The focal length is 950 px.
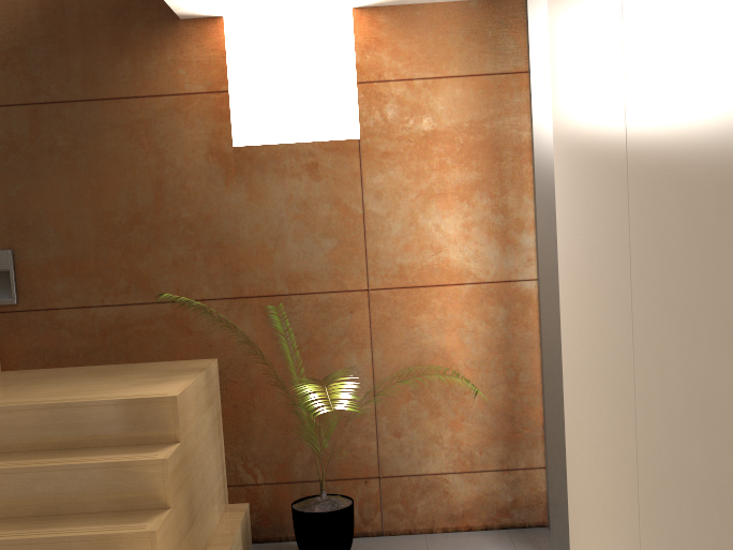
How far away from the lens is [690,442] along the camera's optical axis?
1.79m

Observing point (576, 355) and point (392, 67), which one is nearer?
point (576, 355)

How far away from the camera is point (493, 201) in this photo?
4.53 metres

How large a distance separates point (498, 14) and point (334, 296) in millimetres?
1519

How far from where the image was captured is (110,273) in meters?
4.53

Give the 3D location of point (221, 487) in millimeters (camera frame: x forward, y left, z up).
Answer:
(4416, 682, -996)

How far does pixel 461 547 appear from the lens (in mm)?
4392

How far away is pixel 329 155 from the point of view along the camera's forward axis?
4.51 metres

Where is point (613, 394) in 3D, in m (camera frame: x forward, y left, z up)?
(2.34, -0.61, -0.29)

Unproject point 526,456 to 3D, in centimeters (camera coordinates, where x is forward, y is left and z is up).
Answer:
(459, -78, -88)

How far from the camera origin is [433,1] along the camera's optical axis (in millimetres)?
4456

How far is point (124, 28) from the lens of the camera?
14.7 feet

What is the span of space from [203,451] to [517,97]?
7.12ft

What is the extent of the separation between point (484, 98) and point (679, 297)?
282cm

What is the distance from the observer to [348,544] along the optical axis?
166 inches

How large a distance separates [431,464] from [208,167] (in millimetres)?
1781

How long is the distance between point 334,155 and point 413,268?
0.65 metres

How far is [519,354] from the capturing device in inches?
180

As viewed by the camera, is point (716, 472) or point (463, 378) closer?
point (716, 472)

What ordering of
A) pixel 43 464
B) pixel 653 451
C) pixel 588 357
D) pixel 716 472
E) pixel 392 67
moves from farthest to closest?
1. pixel 392 67
2. pixel 43 464
3. pixel 588 357
4. pixel 653 451
5. pixel 716 472

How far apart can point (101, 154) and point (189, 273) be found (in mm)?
694

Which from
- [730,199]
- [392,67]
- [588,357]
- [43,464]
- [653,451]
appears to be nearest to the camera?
[730,199]

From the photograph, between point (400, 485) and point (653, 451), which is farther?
point (400, 485)
